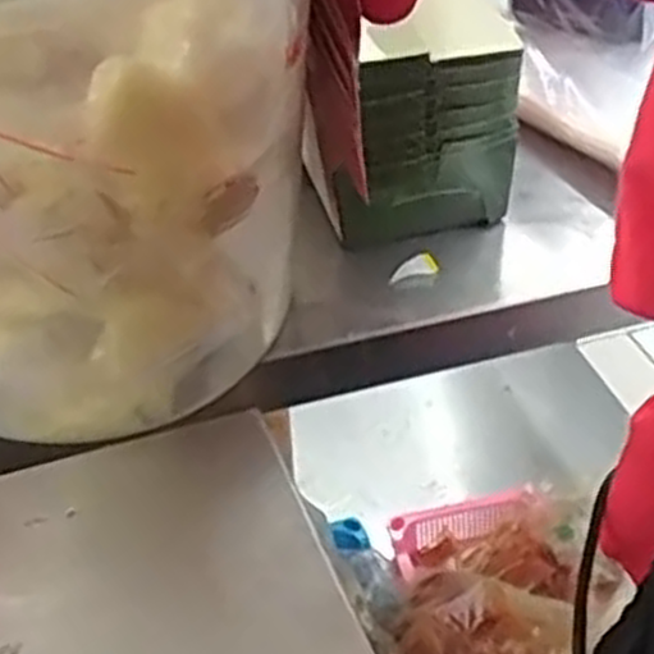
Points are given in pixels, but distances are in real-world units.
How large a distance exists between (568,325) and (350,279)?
0.137 meters

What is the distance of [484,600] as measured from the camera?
1.072 m

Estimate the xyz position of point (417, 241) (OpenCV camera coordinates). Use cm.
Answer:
(5.6, -5.4, 63.7)

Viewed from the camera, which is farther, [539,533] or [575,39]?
[539,533]

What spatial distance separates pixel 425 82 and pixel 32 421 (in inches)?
11.24

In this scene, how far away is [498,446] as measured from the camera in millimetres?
1314

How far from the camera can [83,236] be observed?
0.414 metres

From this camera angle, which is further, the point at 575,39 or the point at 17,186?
the point at 575,39

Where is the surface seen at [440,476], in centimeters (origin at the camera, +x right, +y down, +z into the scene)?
(14.4, 19.2, 130.7)

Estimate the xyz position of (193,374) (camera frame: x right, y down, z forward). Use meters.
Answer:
(-0.069, 0.025, 0.513)

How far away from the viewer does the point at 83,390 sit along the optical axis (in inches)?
18.92

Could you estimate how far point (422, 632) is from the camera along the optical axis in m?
1.061

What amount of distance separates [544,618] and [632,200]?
836 millimetres

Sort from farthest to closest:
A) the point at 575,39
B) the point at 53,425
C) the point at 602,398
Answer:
the point at 602,398 → the point at 575,39 → the point at 53,425

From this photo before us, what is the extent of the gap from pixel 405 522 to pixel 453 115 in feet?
2.329

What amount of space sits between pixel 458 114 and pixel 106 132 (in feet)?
0.863

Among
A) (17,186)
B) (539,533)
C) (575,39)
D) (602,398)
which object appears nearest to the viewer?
(17,186)

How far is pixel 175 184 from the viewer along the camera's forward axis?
424 millimetres

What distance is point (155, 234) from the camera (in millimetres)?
434

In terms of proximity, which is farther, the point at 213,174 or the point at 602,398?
the point at 602,398

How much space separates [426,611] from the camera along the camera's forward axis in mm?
1077

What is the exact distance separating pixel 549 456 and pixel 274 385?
0.830 meters

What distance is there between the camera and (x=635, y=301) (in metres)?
0.306
